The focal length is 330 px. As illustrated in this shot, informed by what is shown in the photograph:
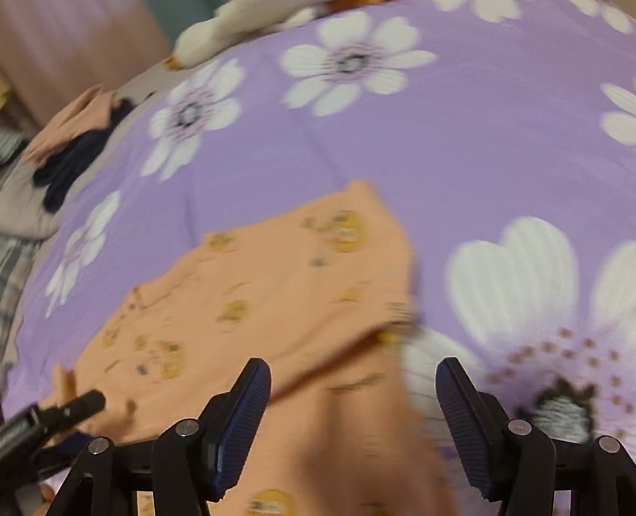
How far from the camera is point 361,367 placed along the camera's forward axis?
0.575 feet

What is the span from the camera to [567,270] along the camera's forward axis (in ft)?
0.521

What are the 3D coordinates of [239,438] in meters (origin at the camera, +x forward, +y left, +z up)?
(0.080, 0.023, -0.049)

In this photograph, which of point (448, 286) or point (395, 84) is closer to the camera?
point (448, 286)

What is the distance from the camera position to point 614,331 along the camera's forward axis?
12.4 cm

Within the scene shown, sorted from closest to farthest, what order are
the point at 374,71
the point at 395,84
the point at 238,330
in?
the point at 238,330
the point at 395,84
the point at 374,71

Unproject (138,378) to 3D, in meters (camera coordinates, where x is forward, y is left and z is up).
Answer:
(0.252, 0.167, -0.105)

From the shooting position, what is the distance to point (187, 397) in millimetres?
216

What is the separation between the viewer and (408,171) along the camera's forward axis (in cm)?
26.3

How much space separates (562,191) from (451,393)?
195mm

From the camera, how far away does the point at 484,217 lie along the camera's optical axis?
0.208 m

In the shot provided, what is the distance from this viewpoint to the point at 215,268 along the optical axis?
0.917 feet

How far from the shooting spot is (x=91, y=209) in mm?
590

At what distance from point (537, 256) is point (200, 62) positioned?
90.3 centimetres

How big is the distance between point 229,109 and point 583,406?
56.5cm

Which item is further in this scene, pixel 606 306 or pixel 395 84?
pixel 395 84

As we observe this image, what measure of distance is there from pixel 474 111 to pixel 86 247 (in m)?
0.633

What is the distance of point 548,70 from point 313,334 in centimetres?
40.6

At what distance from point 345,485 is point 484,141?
0.927ft

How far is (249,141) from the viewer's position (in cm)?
41.3

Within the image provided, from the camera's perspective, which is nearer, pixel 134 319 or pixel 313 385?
pixel 313 385

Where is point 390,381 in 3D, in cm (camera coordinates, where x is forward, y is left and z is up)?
(16.2, -3.8, -6.6)

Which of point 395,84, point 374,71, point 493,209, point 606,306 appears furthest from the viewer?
point 374,71
